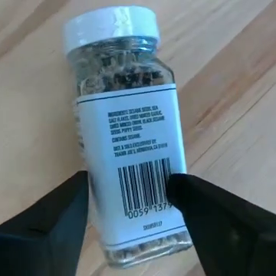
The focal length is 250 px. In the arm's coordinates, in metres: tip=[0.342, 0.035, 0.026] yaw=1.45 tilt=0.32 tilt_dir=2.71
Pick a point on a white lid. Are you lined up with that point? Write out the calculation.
White lid: at (112, 29)
Where the gripper would land: (135, 180)
Error right in the image ≈ -0.012 m
Error up in the image ≈ 0.063 m
Image right, in the arm's axes = (cos(yaw), sin(yaw)) = (cos(1.45), sin(1.45)) = (0.121, 0.993)
Image up, in the arm's axes = (-sin(yaw), cos(yaw)) = (-0.993, 0.121)
Move = error right × image right + error up × image up = -0.012 × (0.121, 0.993) + 0.063 × (-0.993, 0.121) = (-0.064, -0.004) m
New position = tip + move = (0.342, 0.035) + (-0.064, -0.004) = (0.278, 0.031) m
Distance to move = √((-0.064)² + (-0.004)²) = 0.064 m
Lined up (within 0.02 m)? 0.064 ≥ 0.02, so no
